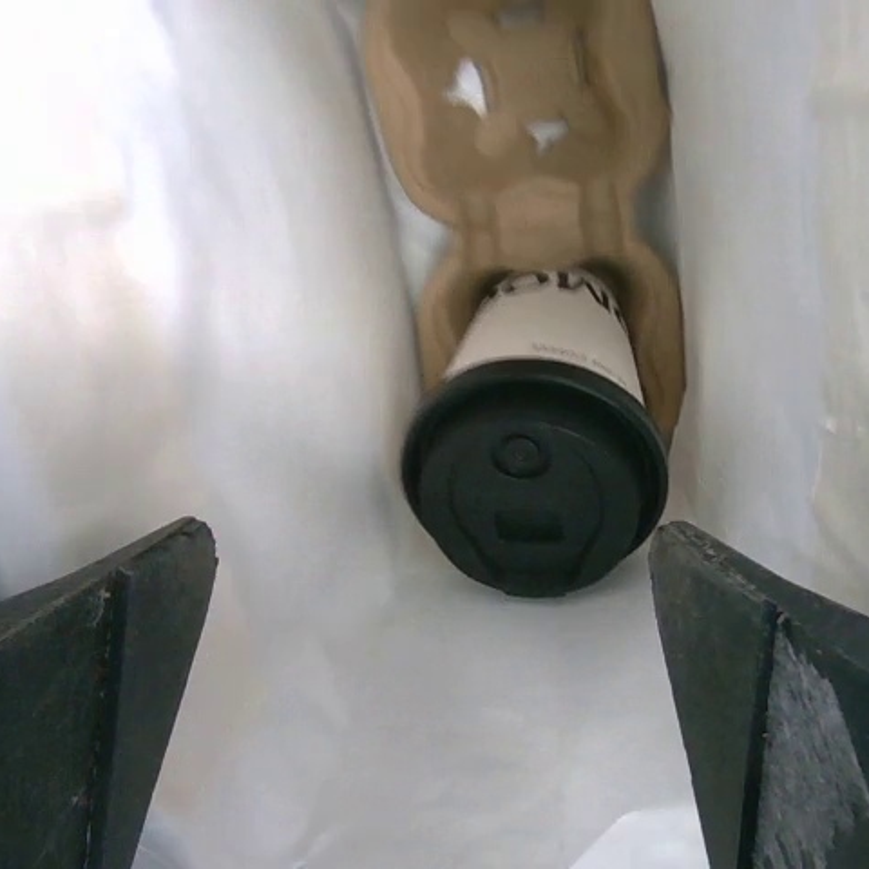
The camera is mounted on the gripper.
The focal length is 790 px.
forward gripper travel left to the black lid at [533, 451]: 2.8 in
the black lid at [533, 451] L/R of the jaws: Right
